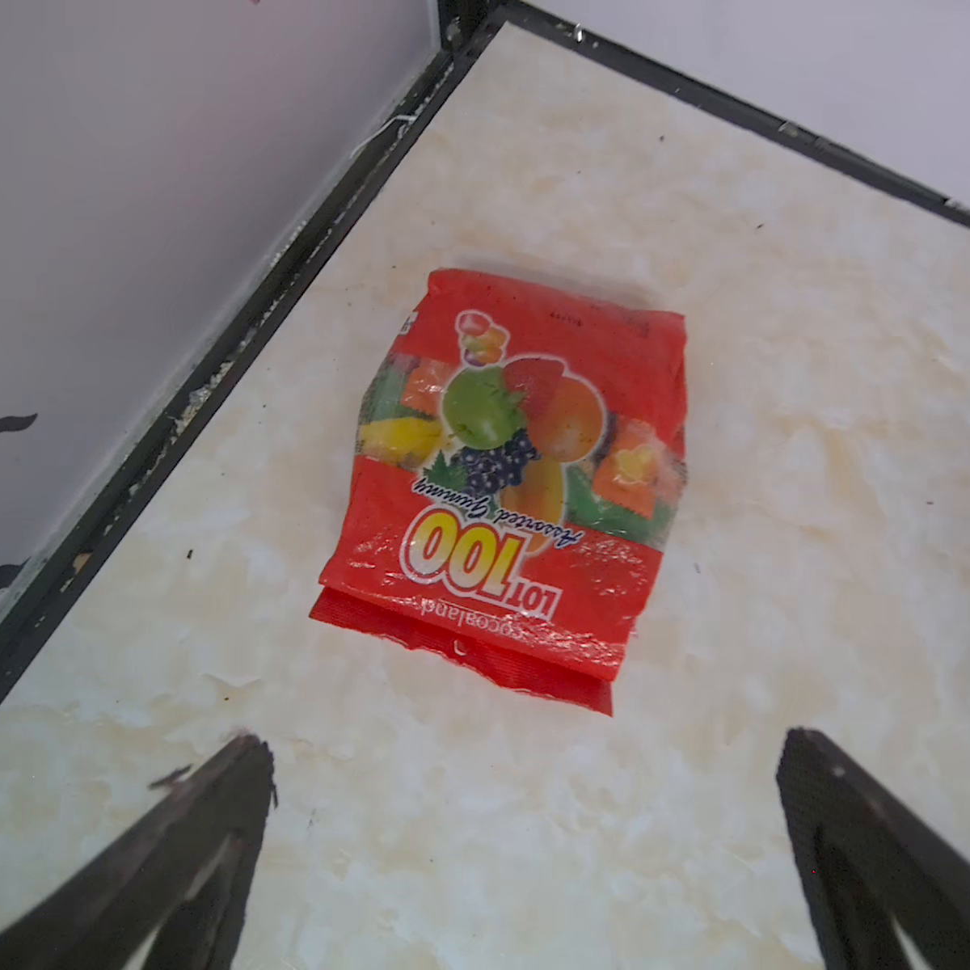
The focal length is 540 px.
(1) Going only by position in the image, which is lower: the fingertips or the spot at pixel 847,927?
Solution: The spot at pixel 847,927.
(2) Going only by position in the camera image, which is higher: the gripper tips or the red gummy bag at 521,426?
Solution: The red gummy bag at 521,426.
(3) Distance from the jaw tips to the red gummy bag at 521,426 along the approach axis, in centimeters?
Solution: ~16.2 cm.
